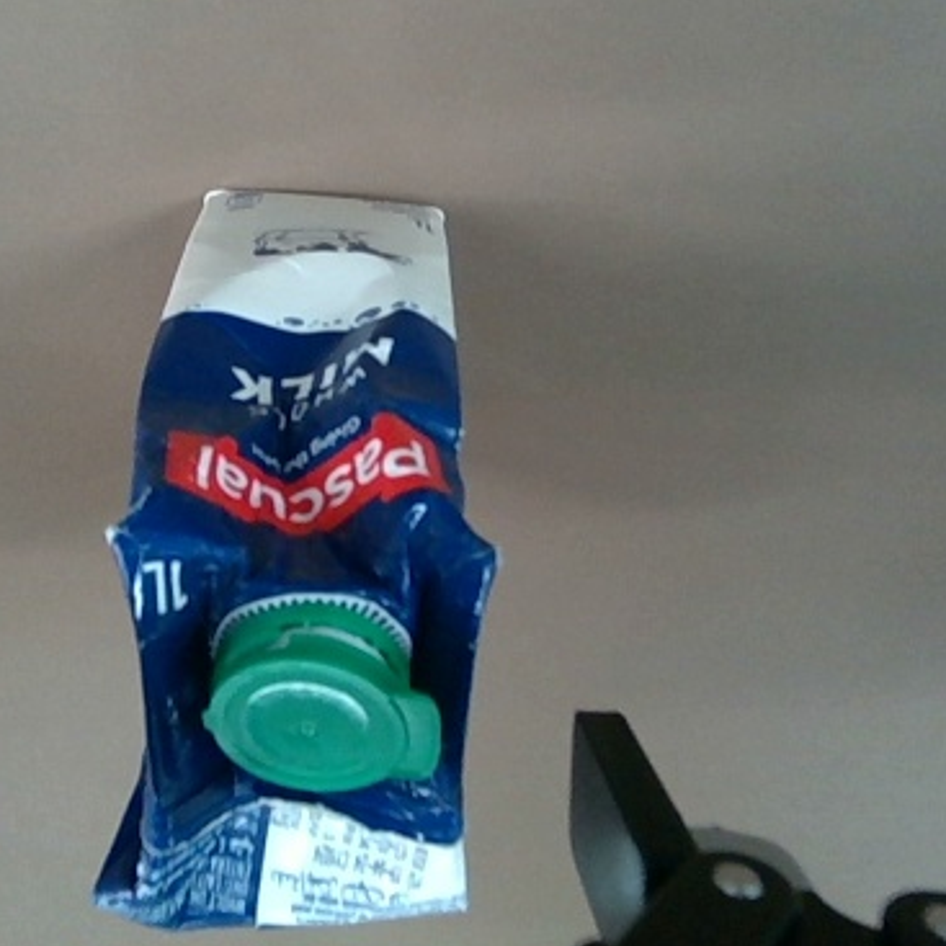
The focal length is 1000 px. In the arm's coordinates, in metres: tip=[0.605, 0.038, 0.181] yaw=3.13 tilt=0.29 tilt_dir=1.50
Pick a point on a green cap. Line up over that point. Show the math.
Green cap: at (315, 710)
Going straight down, the gripper lands at: (288, 735)
Error right in the image: about 0.006 m
Error up in the image: about 0.019 m
Image right, in the arm's axes = (cos(yaw), sin(yaw)) = (cos(3.13), sin(3.13)) = (-1.000, 0.012)
Image up, in the arm's axes = (-sin(yaw), cos(yaw)) = (-0.012, -1.000)
Move = error right * image right + error up * image up = 0.006 * (-1.000, 0.012) + 0.019 * (-0.012, -1.000) = (-0.006, -0.019) m
New position = tip + move = (0.605, 0.038) + (-0.006, -0.019) = (0.599, 0.019) m
Distance to move = sqrt((-0.006)^2 + (-0.019)^2) = 0.01992 m
Lined up already (within 0.02 m)? 0.01992 < 0.02, so yes
